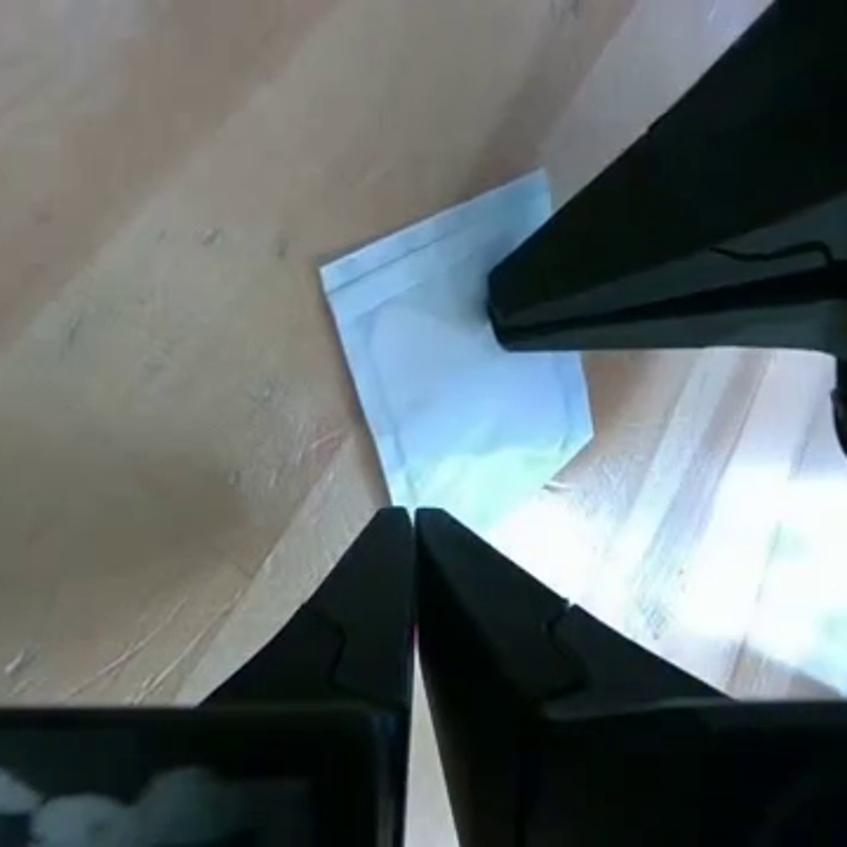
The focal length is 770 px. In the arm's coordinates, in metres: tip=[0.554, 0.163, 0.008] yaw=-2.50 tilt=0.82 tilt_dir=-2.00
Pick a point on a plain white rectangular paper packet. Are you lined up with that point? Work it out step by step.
Plain white rectangular paper packet: pixel (478, 410)
Where the gripper would land, going straight down: (369, 542)
Offset right in the picture ≈ 0.026 m
Offset up in the picture ≈ 0.021 m
Picture right, in the arm's axes = (cos(yaw), sin(yaw)) = (cos(-2.50), sin(-2.50)) = (-0.801, -0.598)
Picture up, in the arm's axes = (-sin(yaw), cos(yaw)) = (0.598, -0.801)
Move = offset right · picture right + offset up · picture up = 0.026 · (-0.801, -0.598) + 0.021 · (0.598, -0.801) = (-0.008, -0.032) m
New position = tip + move = (0.554, 0.163) + (-0.008, -0.032) = (0.546, 0.131) m
Length of the move = √((-0.008)² + (-0.032)²) = 0.033 m
Lined up (within 0.02 m)? 0.033 ≥ 0.02, so no
